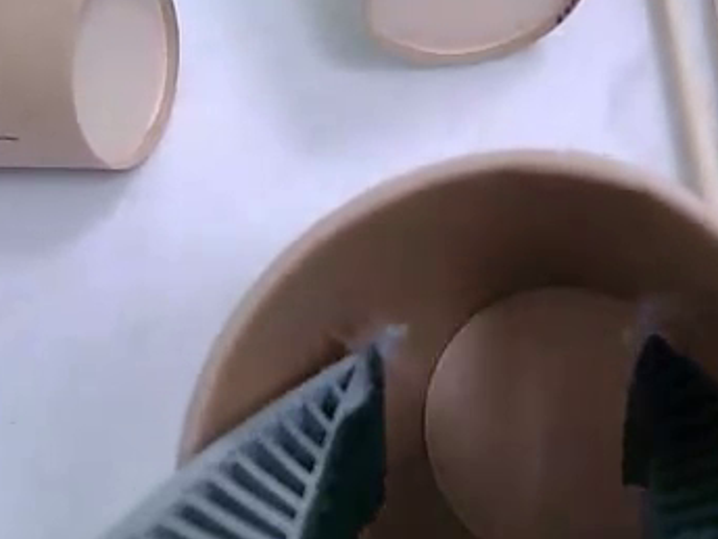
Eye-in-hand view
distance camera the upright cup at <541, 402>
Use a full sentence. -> The depth of the upright cup at <541, 402> is 173 mm.
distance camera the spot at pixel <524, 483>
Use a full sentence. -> The depth of the spot at pixel <524, 483> is 169 mm.
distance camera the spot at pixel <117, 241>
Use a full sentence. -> The depth of the spot at pixel <117, 241> is 241 mm.
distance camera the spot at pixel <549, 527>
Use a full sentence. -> The depth of the spot at pixel <549, 527> is 160 mm.
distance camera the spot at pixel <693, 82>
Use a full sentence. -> The depth of the spot at pixel <693, 82> is 212 mm.
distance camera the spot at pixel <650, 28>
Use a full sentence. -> The depth of the spot at pixel <650, 28> is 225 mm.
